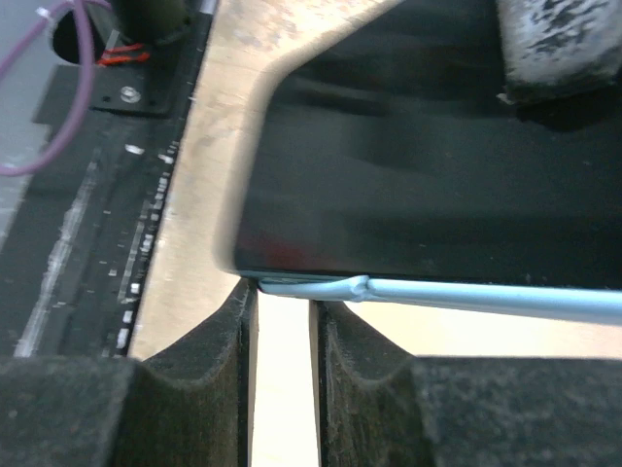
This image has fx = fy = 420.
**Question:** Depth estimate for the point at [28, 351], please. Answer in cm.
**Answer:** about 27.0 cm

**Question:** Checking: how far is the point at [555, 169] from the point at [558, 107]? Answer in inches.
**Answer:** about 0.4 in

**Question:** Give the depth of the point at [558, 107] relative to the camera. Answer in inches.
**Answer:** about 2.5 in

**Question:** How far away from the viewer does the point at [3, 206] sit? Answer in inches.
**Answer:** about 12.3 in

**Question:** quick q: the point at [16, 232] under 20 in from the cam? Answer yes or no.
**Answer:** yes

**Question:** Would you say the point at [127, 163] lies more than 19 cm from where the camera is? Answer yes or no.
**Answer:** yes

